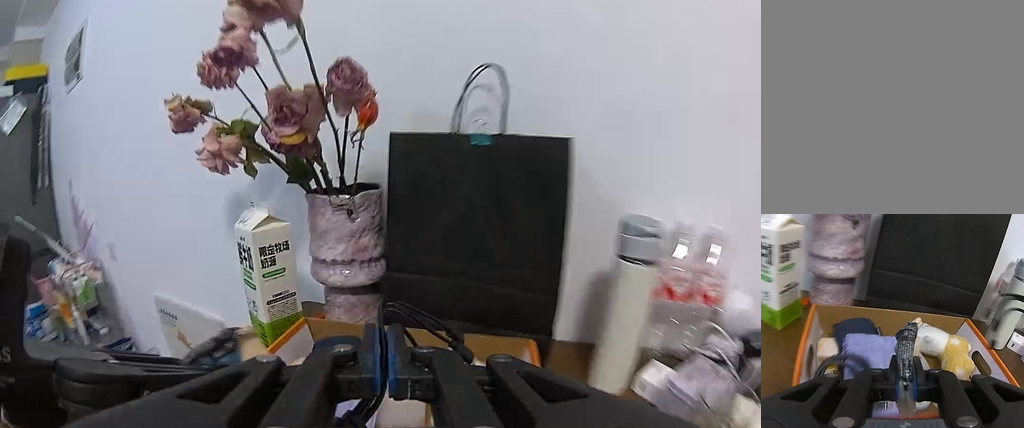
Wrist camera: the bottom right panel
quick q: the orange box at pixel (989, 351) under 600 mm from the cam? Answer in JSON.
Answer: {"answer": true}
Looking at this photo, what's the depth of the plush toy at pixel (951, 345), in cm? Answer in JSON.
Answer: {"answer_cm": 38}
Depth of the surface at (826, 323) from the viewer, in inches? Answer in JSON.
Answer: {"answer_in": 15}
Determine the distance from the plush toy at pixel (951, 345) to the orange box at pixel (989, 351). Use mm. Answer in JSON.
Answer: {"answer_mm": 74}
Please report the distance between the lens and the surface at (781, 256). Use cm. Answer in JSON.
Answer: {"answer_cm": 31}
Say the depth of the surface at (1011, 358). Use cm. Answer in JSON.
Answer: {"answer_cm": 48}
